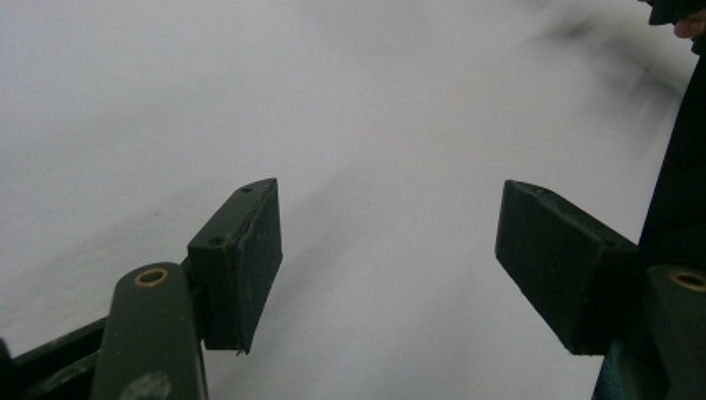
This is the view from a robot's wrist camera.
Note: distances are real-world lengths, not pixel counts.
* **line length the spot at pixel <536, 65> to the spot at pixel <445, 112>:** 125 millimeters.
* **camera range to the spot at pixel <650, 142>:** 299 millimeters.
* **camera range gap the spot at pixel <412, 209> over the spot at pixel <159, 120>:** 26 millimeters.
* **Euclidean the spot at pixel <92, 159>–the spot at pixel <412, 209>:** 137 millimeters.
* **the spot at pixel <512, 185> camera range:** 98 millimeters.
